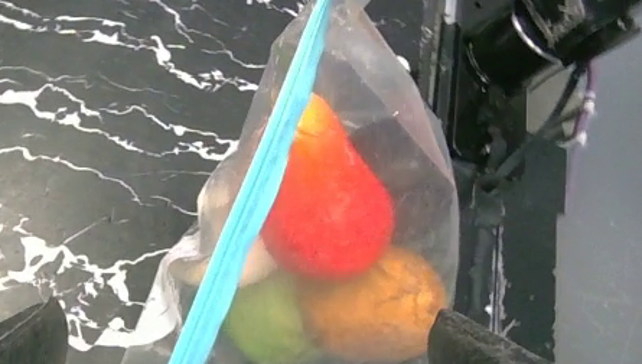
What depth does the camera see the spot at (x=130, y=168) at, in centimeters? About 38.5 cm
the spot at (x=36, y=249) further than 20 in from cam Nope
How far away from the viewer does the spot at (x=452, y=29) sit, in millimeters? About 550 mm
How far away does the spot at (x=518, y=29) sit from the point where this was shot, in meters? About 0.487 m
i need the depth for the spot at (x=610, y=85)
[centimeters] About 61.8 cm
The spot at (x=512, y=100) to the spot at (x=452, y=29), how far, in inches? About 3.1 in
